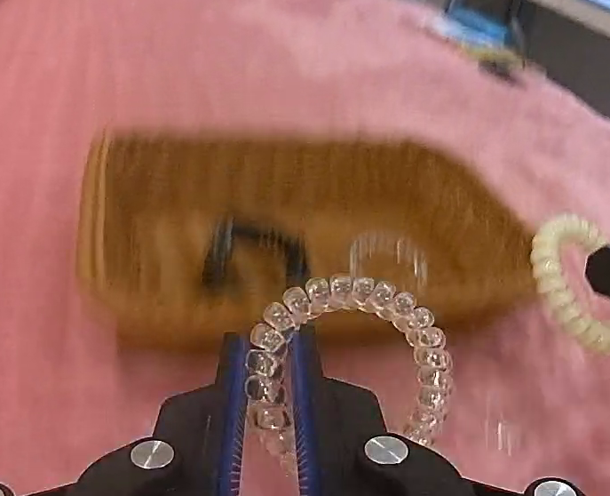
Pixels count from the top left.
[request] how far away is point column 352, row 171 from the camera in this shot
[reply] 42.6 centimeters from the camera.
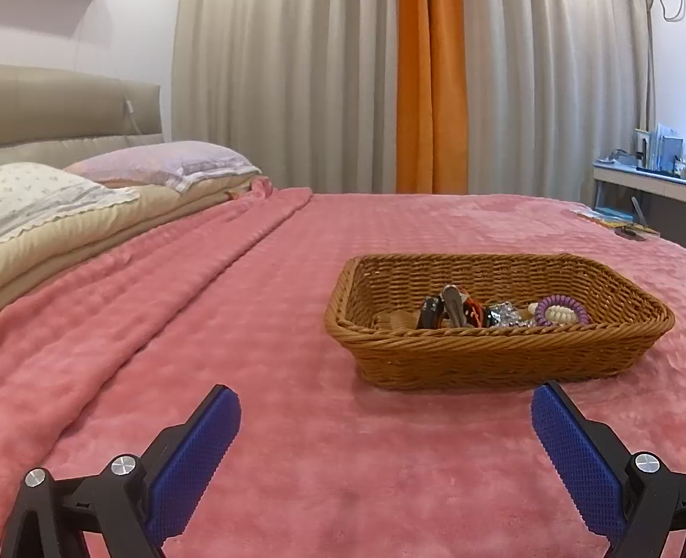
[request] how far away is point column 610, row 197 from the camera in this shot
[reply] 184.6 centimeters from the camera.
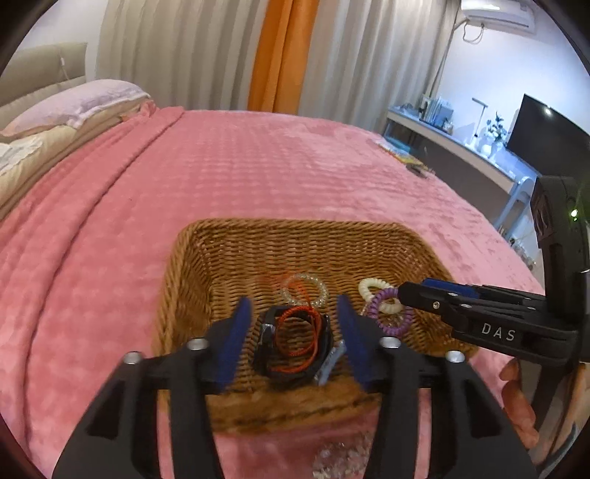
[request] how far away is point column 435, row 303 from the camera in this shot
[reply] 12.8 centimeters from the camera.
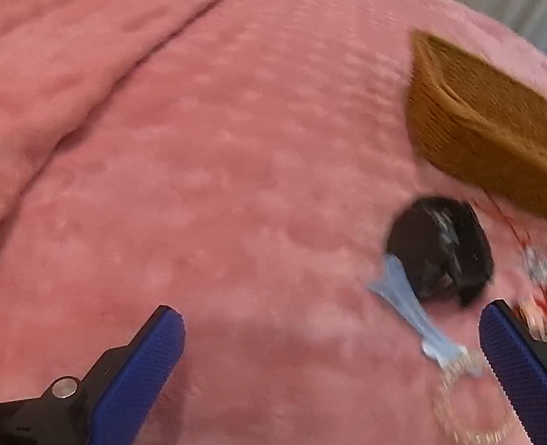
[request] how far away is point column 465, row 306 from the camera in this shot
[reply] 18.1 centimeters from the camera.
